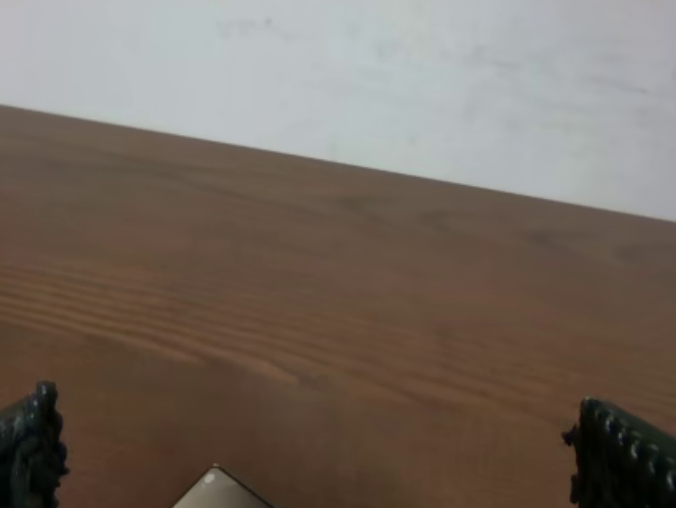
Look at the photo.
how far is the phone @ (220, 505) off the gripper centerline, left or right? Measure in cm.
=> left by 5.3
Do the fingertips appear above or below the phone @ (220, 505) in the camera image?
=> above
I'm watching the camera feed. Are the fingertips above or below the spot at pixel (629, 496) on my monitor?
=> above
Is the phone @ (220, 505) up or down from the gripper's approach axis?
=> down
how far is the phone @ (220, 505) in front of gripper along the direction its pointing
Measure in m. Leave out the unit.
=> 0.096
